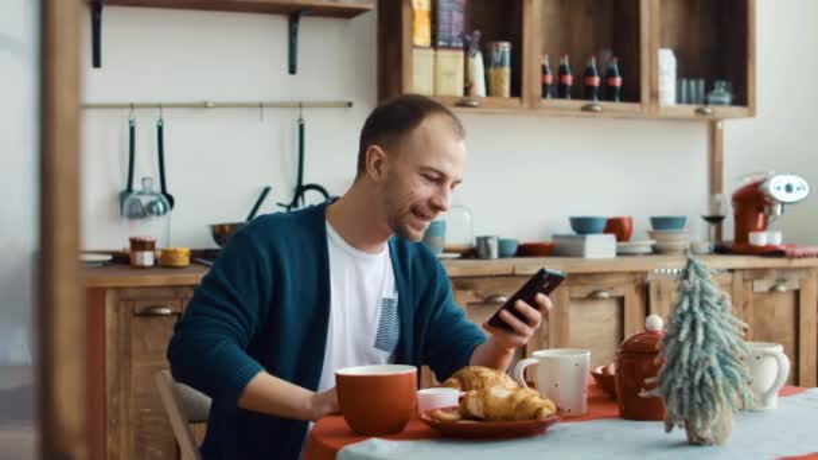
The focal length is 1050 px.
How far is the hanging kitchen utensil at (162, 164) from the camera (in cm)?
352.0
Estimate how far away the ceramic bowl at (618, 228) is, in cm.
401.2
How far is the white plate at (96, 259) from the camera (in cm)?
332.2
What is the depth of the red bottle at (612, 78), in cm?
393.6
